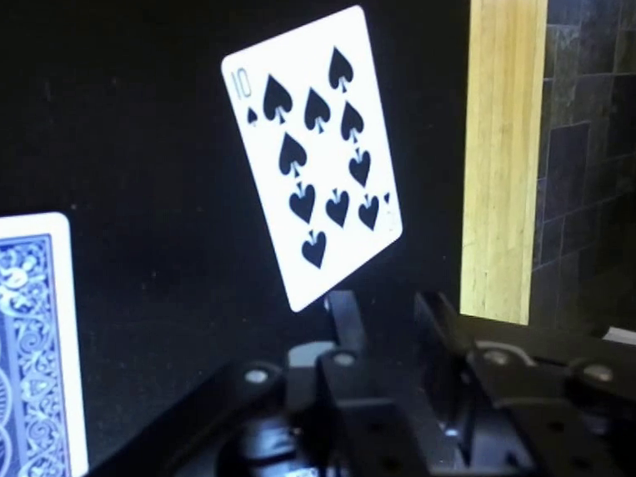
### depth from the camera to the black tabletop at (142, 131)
Around 16.9 cm.

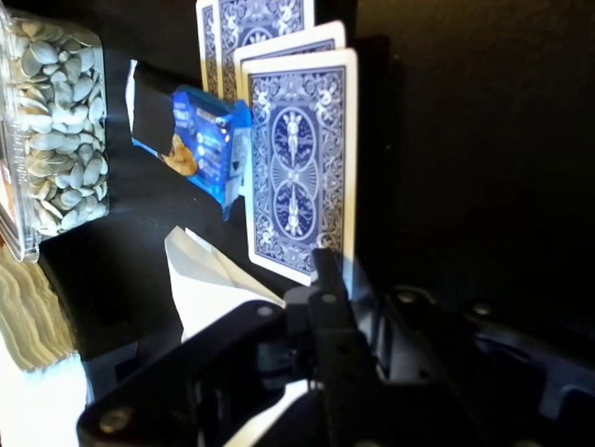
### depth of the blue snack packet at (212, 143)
Around 20.8 cm.

